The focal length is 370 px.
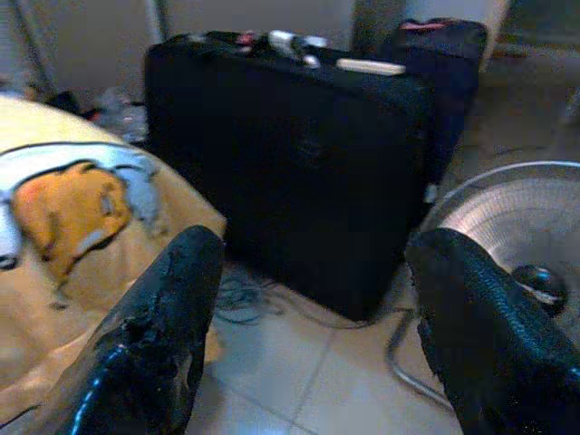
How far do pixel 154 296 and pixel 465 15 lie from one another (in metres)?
1.157

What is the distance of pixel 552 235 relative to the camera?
2.027 feet

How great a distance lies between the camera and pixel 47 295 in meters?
0.398

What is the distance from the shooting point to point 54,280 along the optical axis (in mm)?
404

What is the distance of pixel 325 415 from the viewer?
2.586ft

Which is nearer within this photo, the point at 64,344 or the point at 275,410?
the point at 64,344

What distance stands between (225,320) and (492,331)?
3.044ft

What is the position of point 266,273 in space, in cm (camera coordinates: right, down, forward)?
(-6.3, 15.4, 99.2)

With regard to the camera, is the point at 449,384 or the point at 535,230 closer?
the point at 449,384

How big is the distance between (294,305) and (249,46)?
63.3 cm

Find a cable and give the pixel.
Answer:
[240, 304]

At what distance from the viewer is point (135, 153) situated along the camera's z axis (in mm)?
523

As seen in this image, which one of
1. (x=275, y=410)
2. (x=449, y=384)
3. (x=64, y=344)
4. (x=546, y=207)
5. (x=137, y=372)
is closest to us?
(x=137, y=372)

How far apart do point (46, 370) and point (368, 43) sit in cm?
91.9

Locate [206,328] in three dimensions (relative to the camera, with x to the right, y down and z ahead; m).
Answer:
(-0.019, 0.026, 0.083)

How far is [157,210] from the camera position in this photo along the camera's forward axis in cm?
53.8

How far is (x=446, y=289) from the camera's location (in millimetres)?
83

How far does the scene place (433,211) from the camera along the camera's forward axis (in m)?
0.726
